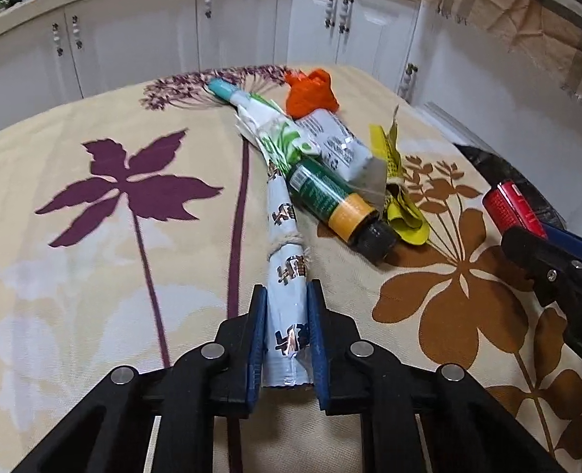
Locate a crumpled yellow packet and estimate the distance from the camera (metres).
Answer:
(398, 205), 0.159 metres

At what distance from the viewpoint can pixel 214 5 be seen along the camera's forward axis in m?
0.738

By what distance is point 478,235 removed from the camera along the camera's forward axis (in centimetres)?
16.9

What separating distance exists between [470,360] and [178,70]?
43.55 inches

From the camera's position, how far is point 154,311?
0.412ft

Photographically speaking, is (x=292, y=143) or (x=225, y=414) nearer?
(x=225, y=414)

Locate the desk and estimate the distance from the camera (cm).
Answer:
(40, 281), 12.3 cm

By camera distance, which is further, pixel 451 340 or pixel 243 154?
pixel 243 154

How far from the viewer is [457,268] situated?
0.501 feet

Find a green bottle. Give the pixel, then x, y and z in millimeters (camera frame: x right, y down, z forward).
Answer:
[330,199], at (20, -19, 152)

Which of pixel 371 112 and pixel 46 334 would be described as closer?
pixel 46 334

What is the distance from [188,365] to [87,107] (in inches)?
12.19

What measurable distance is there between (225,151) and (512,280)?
215 mm

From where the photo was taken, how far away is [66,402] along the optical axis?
8.9 centimetres

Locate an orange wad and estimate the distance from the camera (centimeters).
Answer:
(310,93), 20.8 centimeters

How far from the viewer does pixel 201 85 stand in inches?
10.56

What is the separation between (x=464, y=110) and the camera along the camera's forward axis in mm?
492

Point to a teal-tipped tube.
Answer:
(228, 93)

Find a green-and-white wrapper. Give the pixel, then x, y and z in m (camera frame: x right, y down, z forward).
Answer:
(282, 136), at (-0.005, -0.062, 0.176)

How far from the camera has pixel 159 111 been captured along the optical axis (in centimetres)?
23.4

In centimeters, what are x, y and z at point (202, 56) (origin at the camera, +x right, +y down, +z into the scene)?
(-31.3, -63.2, 87.5)

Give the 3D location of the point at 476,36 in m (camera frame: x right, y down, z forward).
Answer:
(0.355, -0.371, 0.383)

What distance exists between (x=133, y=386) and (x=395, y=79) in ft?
2.493
